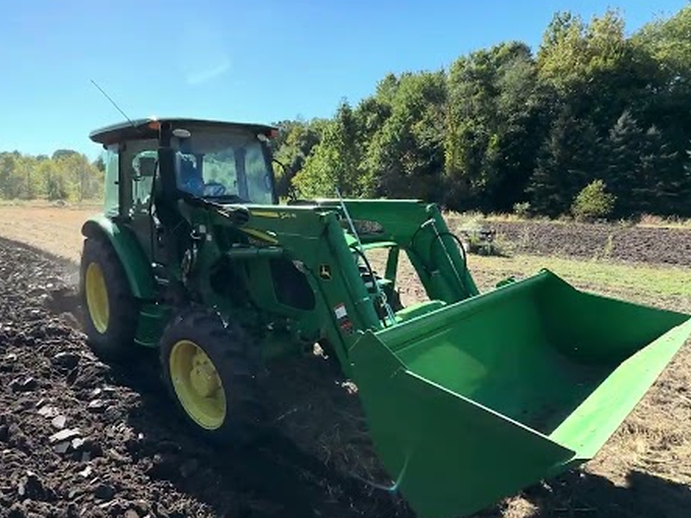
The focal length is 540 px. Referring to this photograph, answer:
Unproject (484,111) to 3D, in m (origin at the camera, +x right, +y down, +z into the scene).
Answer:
(8.84, -9.54, 36.12)

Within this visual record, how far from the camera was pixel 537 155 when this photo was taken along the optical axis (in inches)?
1328

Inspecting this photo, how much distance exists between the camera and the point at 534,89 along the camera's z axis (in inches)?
1387

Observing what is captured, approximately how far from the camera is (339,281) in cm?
374

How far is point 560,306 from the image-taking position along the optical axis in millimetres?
4650

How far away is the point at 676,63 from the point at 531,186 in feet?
40.0

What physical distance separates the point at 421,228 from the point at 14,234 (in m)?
19.2

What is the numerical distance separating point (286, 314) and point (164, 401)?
144cm

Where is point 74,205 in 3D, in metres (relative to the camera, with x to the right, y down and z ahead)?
(-24.28, -4.82, 45.99)

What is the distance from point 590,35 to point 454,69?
9.08 m

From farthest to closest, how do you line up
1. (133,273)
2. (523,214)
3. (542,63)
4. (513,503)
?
1. (542,63)
2. (523,214)
3. (133,273)
4. (513,503)

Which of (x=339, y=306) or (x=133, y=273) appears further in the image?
(x=133, y=273)

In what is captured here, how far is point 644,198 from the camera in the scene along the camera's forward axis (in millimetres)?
29999

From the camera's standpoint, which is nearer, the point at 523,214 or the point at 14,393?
the point at 14,393

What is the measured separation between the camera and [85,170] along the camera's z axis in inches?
2592

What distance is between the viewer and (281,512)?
335cm

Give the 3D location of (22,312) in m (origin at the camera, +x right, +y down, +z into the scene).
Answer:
(-4.42, 0.74, 6.98)

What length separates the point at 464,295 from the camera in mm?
4816

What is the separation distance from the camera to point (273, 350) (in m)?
4.23

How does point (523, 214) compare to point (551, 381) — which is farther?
point (523, 214)

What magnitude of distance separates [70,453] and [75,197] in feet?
213

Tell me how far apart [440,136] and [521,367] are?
34422 millimetres

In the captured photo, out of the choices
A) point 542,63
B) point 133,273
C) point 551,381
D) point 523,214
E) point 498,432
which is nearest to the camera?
point 498,432
